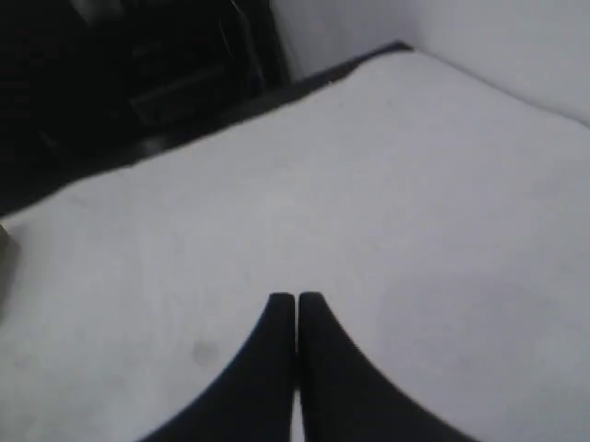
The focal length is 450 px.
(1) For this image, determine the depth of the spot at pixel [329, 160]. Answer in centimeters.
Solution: 44.3 centimeters
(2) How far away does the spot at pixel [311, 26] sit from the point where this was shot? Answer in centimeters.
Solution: 93.2 centimeters
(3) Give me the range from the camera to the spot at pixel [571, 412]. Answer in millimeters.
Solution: 221 millimeters
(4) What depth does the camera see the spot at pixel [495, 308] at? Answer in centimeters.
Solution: 27.5 centimeters
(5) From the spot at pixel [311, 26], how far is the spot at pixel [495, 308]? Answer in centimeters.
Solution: 78.6 centimeters
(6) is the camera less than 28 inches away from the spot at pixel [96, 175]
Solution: Yes
